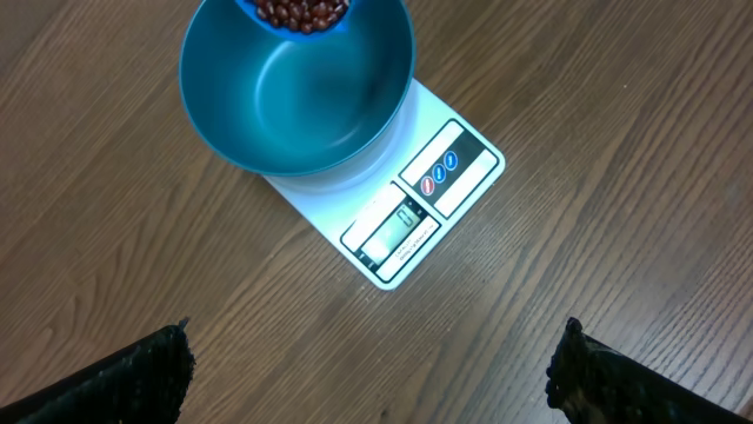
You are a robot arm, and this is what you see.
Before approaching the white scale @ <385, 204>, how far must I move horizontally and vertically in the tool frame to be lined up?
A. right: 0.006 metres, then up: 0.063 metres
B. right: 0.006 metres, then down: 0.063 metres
B
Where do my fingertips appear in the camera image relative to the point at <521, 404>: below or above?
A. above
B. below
A
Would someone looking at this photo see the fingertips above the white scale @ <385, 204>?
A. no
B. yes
A
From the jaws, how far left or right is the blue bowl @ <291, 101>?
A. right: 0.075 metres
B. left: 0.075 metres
B
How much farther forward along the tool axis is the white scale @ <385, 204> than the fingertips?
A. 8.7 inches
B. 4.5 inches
A
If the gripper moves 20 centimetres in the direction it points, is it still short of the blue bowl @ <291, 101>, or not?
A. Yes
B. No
A
